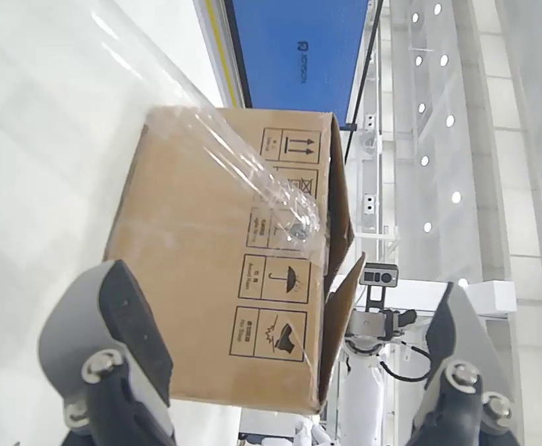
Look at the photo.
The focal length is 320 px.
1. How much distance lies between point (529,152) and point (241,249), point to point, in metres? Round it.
They're about 6.63 m apart.
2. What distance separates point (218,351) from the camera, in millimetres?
It's about 193 mm away.
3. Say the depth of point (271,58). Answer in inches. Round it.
105 in.
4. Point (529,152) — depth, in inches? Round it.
It's 201 in away.
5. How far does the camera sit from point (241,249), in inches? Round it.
9 in or so.
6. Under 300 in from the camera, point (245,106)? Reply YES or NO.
YES
